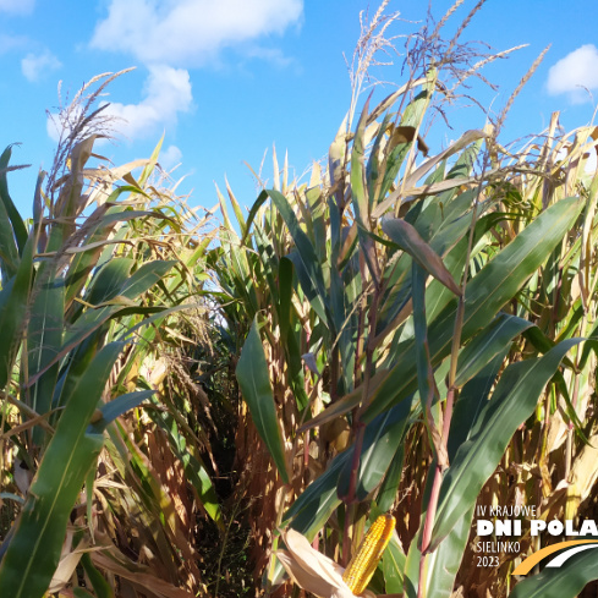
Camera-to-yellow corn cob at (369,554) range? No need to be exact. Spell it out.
One hundred fifty-nine centimetres.
